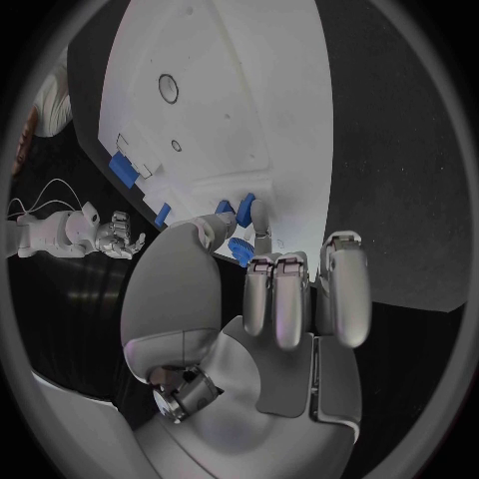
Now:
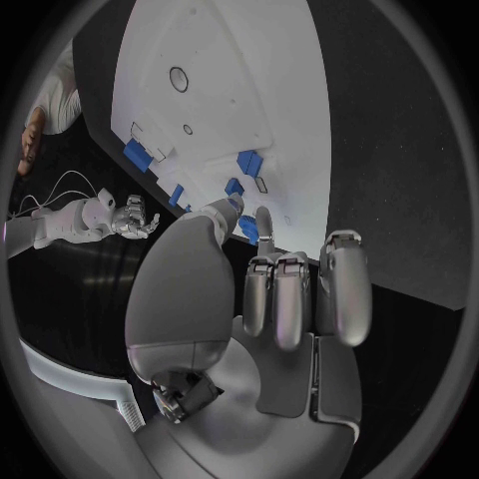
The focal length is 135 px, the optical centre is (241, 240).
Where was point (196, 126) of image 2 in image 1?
[185, 142]
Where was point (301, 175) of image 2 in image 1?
[298, 198]
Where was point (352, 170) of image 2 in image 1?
[351, 193]
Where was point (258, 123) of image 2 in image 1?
[255, 142]
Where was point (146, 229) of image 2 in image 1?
[130, 249]
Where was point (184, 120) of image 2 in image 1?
[172, 134]
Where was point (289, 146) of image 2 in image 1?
[287, 168]
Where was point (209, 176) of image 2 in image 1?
[198, 196]
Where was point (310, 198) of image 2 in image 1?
[306, 221]
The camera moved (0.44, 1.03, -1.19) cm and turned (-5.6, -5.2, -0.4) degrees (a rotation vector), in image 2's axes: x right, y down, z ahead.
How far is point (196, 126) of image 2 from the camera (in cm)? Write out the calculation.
Same point in image 1: (185, 142)
Lens distortion: too large to triangulate
Depth ≈ 11.9 cm
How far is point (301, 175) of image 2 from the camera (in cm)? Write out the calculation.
Same point in image 1: (298, 198)
Lens distortion: too large to triangulate
Depth ≈ 12.6 cm
